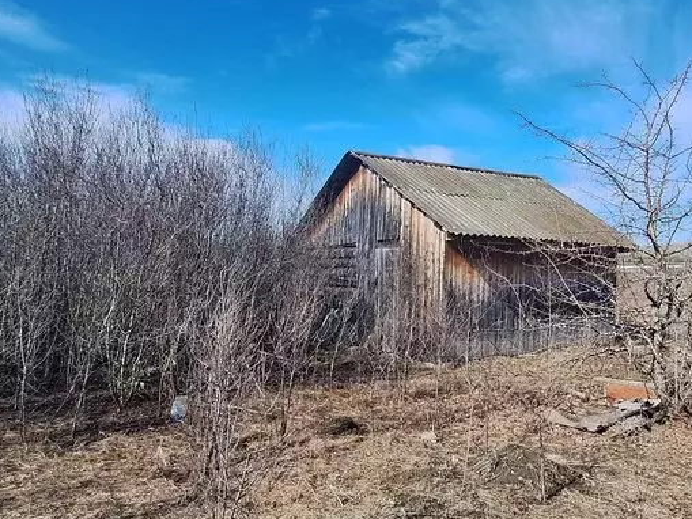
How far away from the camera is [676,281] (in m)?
6.45

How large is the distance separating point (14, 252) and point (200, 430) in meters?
4.22

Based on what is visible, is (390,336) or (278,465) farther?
(390,336)

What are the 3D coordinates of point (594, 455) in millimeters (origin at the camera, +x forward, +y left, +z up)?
(6111, -2771, -2170)

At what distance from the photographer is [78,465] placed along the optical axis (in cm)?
628

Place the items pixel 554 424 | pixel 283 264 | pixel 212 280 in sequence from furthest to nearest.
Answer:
pixel 283 264 → pixel 212 280 → pixel 554 424

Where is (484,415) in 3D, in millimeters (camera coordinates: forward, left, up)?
(7881, -1973, -2172)

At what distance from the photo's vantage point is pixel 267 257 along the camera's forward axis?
37.2 ft

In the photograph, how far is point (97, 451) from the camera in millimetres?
6746

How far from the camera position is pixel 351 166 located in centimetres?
1444

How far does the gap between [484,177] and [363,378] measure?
8101 millimetres

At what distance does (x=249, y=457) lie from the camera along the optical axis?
6.16 metres

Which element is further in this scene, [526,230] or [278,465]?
[526,230]

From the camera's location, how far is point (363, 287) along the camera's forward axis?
13393mm

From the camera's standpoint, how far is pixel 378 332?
1149 centimetres

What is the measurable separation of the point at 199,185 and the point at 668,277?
24.9 feet

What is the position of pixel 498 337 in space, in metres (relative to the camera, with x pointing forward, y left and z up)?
(12.90, -3.54, -1.79)

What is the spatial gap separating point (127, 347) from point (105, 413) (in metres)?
1.01

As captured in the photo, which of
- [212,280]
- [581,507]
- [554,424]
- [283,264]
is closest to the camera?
[581,507]

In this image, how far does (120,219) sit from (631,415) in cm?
770

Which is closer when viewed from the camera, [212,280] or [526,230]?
[212,280]

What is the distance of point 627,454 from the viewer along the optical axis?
614cm

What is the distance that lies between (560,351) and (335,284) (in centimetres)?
531
